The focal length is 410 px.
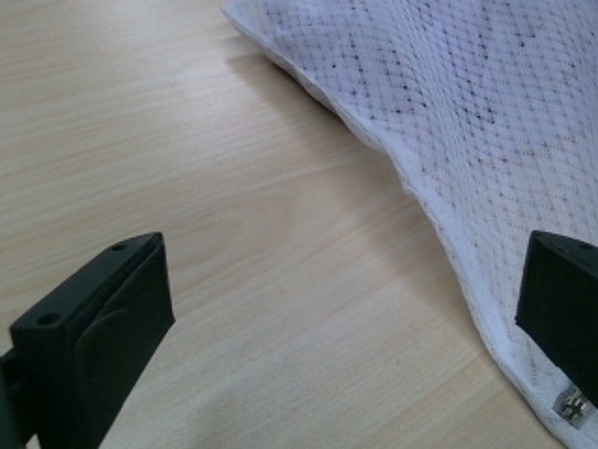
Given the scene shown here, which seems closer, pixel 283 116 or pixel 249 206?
pixel 249 206

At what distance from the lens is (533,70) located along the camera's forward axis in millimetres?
231

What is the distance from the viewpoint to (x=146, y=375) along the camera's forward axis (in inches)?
6.03

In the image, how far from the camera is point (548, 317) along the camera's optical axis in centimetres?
8.7

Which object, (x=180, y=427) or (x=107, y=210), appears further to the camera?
(x=107, y=210)

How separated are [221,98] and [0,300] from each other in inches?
6.06

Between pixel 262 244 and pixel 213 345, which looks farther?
pixel 262 244

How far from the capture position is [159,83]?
248 mm

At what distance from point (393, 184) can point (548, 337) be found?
0.142 meters

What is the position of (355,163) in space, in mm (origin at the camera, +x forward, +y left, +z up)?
(227, -32, 34)

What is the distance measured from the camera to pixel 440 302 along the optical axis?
0.184m

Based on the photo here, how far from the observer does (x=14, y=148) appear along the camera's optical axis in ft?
0.680

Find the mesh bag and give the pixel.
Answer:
(514, 113)

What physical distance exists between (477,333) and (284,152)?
133 millimetres

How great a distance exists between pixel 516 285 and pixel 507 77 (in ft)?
0.408

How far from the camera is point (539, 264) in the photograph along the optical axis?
3.51 inches

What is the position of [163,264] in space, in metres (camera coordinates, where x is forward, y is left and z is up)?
(0.093, 0.031, -0.009)

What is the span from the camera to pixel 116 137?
0.219 metres
